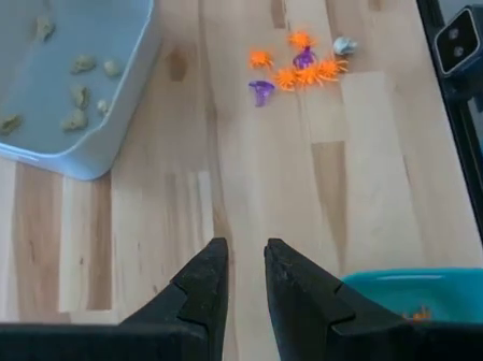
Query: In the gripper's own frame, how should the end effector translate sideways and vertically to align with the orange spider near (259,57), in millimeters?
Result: It's 31 mm right and 67 mm up in the gripper's frame.
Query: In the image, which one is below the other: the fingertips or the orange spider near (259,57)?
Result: The fingertips appear below the orange spider near (259,57) in the image.
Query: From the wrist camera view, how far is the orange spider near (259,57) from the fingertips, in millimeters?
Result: I estimate 282 mm.
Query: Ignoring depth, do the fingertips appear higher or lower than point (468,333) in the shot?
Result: The fingertips are higher in the shot.
